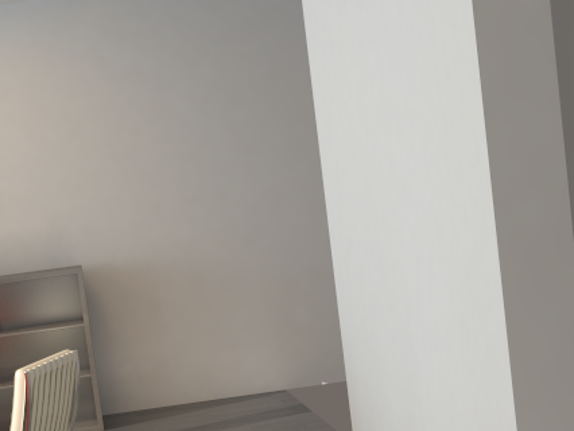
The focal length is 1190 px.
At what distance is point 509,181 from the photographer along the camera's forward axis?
137 inches

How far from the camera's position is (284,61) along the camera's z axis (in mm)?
9186

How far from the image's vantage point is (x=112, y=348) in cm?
894

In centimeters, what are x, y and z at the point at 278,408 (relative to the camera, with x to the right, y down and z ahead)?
(-6, 136, 836)

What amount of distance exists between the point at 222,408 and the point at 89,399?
3.34ft

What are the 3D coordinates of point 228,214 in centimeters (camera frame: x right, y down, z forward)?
(-45, 0, 910)

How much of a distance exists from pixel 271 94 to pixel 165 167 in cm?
97

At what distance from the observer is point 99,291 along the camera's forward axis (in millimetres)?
8926

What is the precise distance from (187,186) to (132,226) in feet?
1.70

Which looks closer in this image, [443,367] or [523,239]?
[523,239]

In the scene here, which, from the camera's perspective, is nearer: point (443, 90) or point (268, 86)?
point (443, 90)

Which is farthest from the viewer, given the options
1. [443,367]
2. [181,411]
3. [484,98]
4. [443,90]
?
[181,411]

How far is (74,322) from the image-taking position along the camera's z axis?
27.6 feet

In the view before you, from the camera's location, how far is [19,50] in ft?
29.0

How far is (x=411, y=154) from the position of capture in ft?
13.8

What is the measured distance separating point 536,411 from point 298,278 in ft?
18.8

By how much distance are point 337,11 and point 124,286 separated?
441 cm

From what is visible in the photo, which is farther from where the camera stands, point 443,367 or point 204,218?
point 204,218

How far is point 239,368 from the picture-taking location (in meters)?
9.11

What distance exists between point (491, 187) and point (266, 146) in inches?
227

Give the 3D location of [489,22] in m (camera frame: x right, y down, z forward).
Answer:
(0.55, -0.53, 3.46)

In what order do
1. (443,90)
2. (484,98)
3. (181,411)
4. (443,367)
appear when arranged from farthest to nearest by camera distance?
(181,411) > (443,367) > (443,90) > (484,98)

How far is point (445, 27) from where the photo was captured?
3.70 metres
